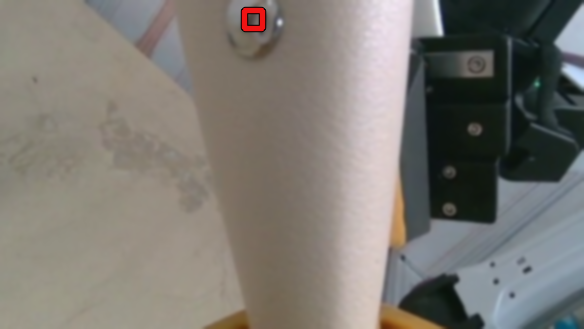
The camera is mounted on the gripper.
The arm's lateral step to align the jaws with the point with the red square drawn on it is 6mm to the left.
